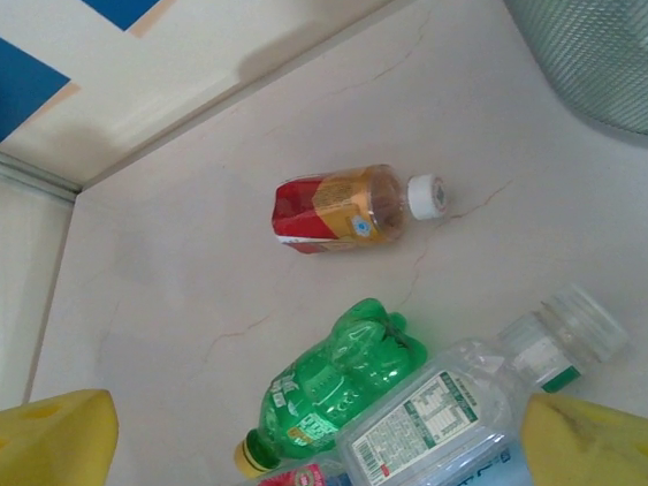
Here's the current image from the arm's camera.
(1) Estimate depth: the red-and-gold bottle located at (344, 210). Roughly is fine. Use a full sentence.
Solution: As far as I can tell, the red-and-gold bottle located at (344, 210) is 32 cm from the camera.
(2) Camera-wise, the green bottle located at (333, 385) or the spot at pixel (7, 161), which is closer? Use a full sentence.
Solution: When the green bottle located at (333, 385) and the spot at pixel (7, 161) are compared by distance to the camera, the closer is the green bottle located at (333, 385).
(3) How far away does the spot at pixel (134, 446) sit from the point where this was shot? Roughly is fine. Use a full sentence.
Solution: As far as I can tell, the spot at pixel (134, 446) is 47 cm from the camera.
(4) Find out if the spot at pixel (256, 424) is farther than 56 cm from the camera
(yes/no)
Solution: No
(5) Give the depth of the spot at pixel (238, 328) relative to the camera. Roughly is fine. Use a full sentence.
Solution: The camera depth at the spot at pixel (238, 328) is 43 cm.
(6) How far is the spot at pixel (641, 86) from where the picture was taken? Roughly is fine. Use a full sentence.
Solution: In this image, the depth of the spot at pixel (641, 86) is roughly 22 cm.
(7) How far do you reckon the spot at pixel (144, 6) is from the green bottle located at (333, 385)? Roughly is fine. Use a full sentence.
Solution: The estimated distance from the green bottle located at (333, 385) to the spot at pixel (144, 6) is 44 cm.
